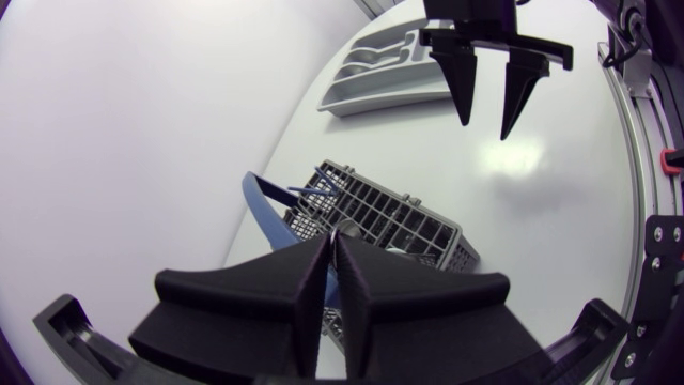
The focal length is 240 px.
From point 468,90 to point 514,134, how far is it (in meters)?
0.134

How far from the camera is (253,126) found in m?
0.754

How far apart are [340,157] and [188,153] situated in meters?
0.448

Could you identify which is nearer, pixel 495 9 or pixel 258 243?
pixel 495 9

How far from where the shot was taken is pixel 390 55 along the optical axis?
567 mm

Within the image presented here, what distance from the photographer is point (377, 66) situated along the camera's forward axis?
21.68 inches

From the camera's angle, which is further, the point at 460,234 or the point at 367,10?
the point at 367,10

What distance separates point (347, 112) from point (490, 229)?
410 millimetres

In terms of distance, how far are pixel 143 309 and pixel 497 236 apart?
2.906 ft

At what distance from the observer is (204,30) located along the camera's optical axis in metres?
0.607

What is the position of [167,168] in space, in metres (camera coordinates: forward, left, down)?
(0.574, 0.467, -0.017)

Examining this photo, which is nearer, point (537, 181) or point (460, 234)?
point (460, 234)

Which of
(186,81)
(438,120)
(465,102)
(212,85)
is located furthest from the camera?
(212,85)

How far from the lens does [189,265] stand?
61.2cm

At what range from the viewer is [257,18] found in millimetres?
726

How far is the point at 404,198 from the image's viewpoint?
0.694 ft

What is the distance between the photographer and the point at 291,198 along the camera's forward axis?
319mm

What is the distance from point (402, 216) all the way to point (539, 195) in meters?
0.184

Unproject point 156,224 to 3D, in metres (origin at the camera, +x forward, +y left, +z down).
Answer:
(0.551, 0.501, 0.142)

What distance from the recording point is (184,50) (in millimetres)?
575

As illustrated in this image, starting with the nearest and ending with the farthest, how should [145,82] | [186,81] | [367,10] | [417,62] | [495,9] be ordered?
[495,9] → [417,62] → [145,82] → [186,81] → [367,10]

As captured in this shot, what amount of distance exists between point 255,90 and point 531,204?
0.795 metres

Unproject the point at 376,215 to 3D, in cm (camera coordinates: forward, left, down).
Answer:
(23.5, -4.4, 4.1)
